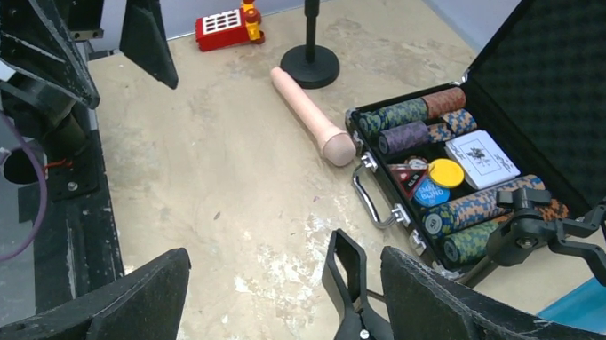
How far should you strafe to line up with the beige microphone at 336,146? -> right: 7.5 cm
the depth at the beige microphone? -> 56.4 cm
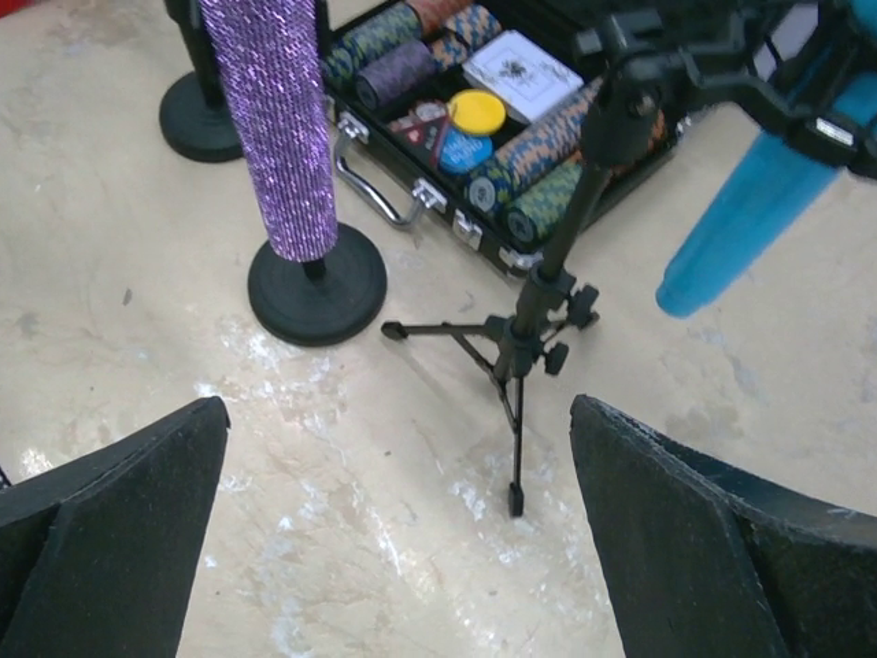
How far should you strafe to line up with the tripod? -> right: 7.3 cm
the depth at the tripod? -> 18.7 cm
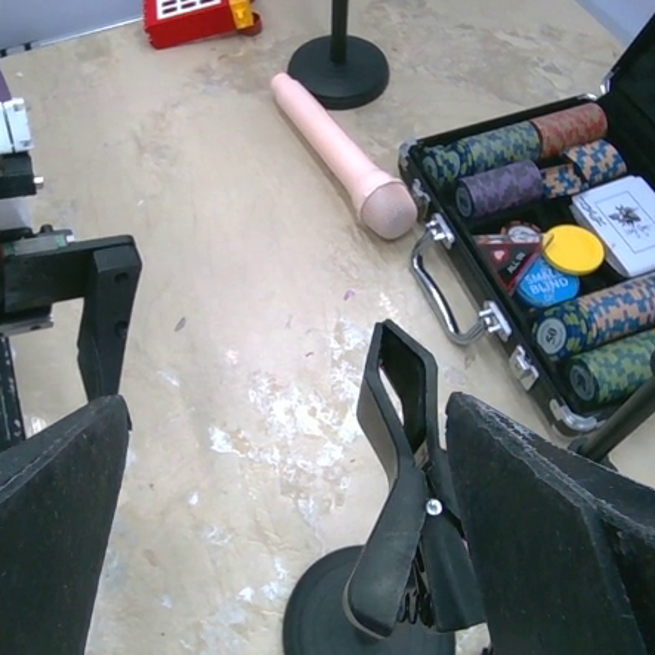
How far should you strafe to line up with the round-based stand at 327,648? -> right: 2.5 cm
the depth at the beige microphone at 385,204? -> 54.6 cm
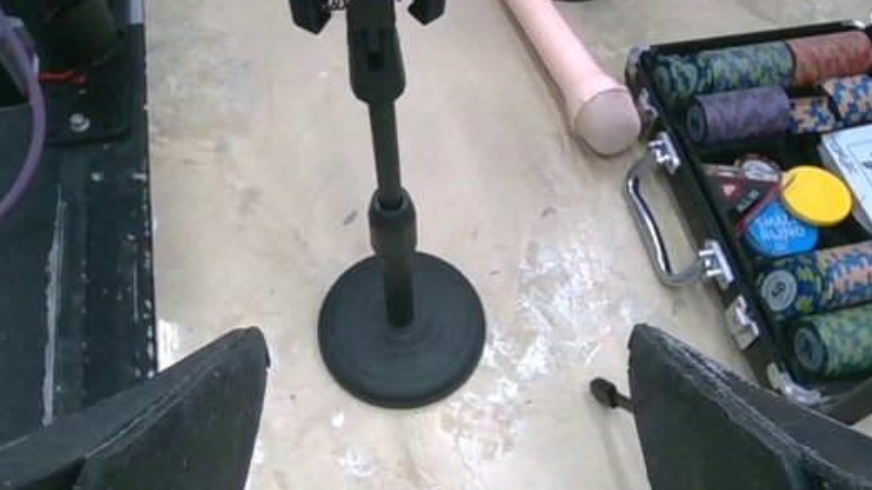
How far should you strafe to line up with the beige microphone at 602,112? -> right: 11.3 cm
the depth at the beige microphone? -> 53.2 cm
